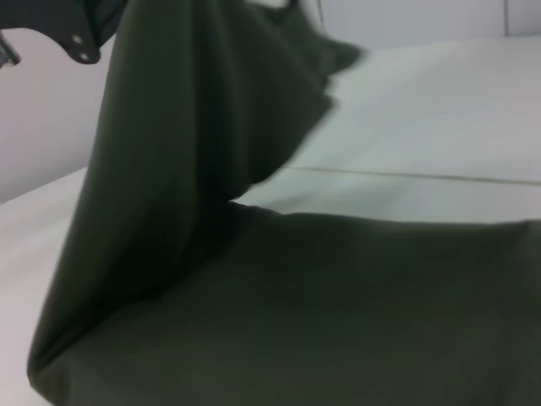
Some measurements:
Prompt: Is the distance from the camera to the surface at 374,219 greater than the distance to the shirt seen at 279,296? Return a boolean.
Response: true

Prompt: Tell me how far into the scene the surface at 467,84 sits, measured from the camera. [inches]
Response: 28.5

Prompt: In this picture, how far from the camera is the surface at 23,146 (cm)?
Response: 77.1

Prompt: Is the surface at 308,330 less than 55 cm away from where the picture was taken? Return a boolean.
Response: true

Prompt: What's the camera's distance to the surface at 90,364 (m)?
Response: 0.315

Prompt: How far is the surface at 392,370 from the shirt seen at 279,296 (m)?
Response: 0.102

